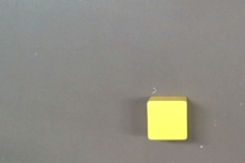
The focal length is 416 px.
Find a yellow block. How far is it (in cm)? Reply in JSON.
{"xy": [166, 119], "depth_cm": 51.5}
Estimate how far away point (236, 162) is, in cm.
57.0
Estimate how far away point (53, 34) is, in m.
0.560
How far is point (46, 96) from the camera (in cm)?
56.9
